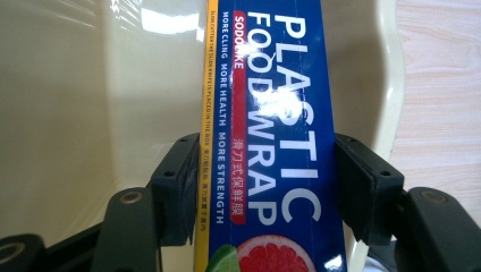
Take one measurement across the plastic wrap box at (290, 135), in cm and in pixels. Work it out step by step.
True size ≈ 4.4 cm
Opposite edges: (213, 135), (334, 135)
Size in pixels = 334 − 213 = 121 px
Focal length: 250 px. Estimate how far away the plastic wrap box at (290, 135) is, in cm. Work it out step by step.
Depth = focal length × true size ÷ size in pixels = 250 × 4.4 ÷ 121 = 9.1 cm
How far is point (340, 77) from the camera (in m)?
0.12
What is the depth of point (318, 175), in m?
0.09
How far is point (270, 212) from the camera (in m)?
0.08
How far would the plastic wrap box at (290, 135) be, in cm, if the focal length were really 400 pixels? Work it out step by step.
Depth = focal length × true size ÷ size in pixels = 400 × 4.4 ÷ 121 = 14.5 cm
